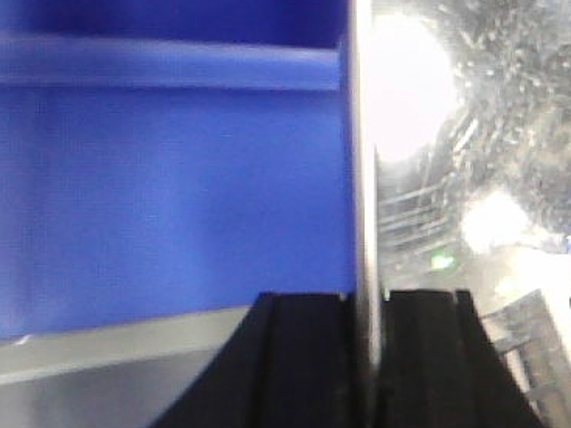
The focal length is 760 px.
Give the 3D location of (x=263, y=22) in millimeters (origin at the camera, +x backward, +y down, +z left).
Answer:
(-646, -164, 20)

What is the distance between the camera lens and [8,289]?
381mm

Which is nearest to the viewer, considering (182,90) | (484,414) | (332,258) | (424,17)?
(484,414)

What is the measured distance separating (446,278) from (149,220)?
241 mm

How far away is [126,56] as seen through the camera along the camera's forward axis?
1.048ft

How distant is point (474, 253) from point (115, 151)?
22.2 centimetres

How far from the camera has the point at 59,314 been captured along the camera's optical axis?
1.310 ft

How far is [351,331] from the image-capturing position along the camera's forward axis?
0.342 ft

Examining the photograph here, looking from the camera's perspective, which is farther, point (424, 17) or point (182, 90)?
point (182, 90)

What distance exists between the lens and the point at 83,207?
0.364 m

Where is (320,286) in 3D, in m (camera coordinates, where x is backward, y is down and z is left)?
(-0.431, 0.040, -0.020)

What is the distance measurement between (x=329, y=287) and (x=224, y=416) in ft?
1.152

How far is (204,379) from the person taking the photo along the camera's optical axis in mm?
92

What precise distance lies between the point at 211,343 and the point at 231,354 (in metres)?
0.329

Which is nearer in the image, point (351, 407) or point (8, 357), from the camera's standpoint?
point (351, 407)

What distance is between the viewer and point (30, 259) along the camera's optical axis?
374mm

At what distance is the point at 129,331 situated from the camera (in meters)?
0.413

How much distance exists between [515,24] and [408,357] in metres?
0.097

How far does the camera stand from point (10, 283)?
1.244ft

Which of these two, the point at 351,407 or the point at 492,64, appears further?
the point at 492,64

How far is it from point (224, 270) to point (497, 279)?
26.4 centimetres

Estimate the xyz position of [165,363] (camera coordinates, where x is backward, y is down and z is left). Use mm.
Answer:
(-409, 75, 60)

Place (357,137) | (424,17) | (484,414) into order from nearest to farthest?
(484,414), (357,137), (424,17)
